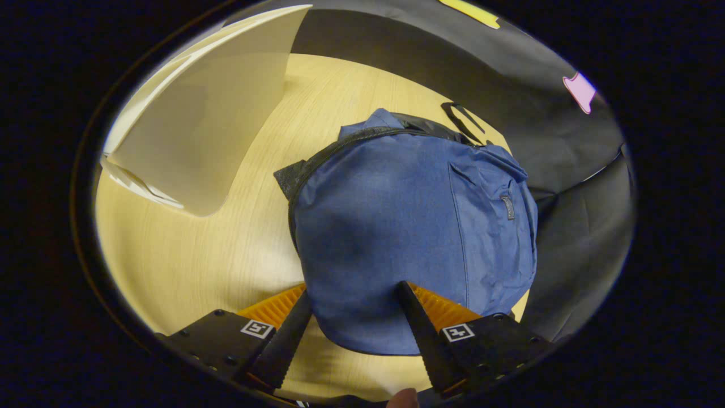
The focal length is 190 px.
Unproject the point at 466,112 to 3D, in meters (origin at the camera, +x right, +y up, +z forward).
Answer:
(0.286, 0.303, 0.379)

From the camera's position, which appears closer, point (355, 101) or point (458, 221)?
point (458, 221)

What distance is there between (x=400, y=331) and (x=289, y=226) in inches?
6.09

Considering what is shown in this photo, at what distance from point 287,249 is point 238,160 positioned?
122mm

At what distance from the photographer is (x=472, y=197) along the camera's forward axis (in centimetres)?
20.8

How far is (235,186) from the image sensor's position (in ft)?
0.543

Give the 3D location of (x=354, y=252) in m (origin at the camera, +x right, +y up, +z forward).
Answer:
(-0.007, -0.042, 0.148)

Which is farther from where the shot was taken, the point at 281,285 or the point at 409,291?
the point at 281,285

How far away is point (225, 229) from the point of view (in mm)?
150

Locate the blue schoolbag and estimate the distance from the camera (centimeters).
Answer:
(408, 227), 16.4 centimeters

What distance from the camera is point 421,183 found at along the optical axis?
18.4cm

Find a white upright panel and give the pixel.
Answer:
[210, 114]

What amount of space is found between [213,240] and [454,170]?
301 mm

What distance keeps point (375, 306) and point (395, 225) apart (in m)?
0.083

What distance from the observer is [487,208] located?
0.701ft

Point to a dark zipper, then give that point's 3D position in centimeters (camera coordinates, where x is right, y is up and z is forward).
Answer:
(350, 141), at (-1.3, 8.1, 18.2)

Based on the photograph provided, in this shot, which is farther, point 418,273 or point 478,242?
point 478,242

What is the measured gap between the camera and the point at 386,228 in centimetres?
15.9

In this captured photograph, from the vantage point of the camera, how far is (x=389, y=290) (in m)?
0.140

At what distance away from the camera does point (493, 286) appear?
0.174 m
